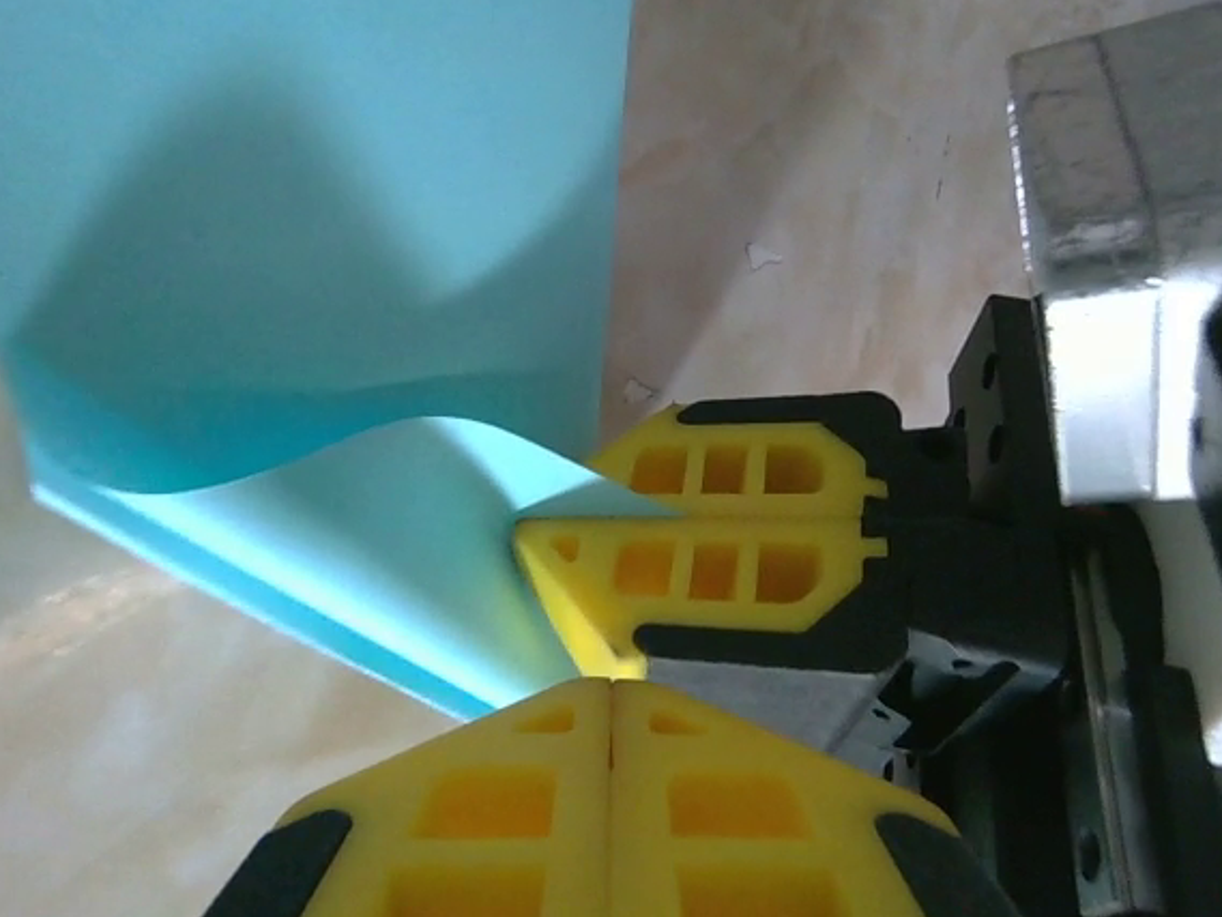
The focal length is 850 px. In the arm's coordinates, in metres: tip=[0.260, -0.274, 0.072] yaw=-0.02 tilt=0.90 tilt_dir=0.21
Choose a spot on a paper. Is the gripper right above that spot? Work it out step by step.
Paper: at (286, 144)
Going straight down, the gripper lands at: (365, 597)
Gap right in the image: about 0.000 m
Gap up in the image: about 0.063 m
Image right, in the arm's axes = (cos(yaw), sin(yaw)) = (cos(-0.02), sin(-0.02)) = (1.000, -0.020)
Image up, in the arm's axes = (-sin(yaw), cos(yaw)) = (0.020, 1.000)
Move = gap right * image right + gap up * image up = 0.000 * (1.000, -0.020) + 0.063 * (0.020, 1.000) = (0.001, 0.063) m
Target = tip + move = (0.260, -0.274) + (0.001, 0.063) = (0.261, -0.211) m
Length of the move = sqrt(0.001^2 + 0.063^2) = 0.063 m
Lined up (within 0.02 m)? 0.063 >= 0.02, so no
